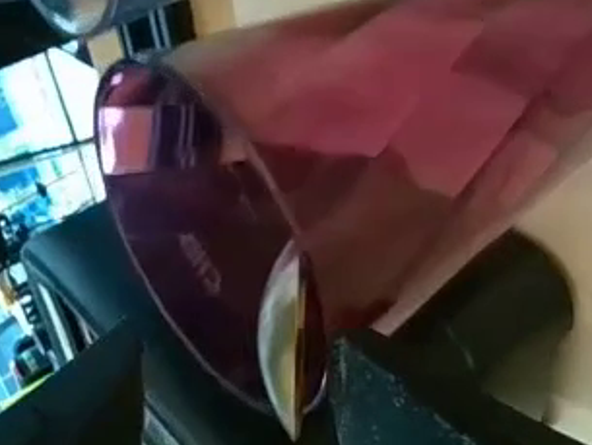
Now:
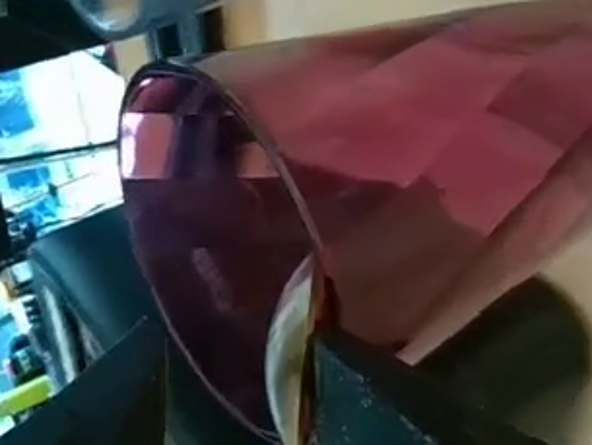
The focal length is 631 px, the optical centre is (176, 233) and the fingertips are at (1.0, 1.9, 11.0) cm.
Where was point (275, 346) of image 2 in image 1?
[267, 324]
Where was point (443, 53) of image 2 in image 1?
[400, 24]
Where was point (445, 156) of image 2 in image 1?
[410, 124]
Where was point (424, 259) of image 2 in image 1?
[396, 219]
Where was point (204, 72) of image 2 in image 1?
[171, 67]
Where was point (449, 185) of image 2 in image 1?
[414, 153]
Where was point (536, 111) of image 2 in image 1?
[497, 71]
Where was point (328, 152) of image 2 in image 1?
[300, 132]
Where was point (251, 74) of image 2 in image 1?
[217, 64]
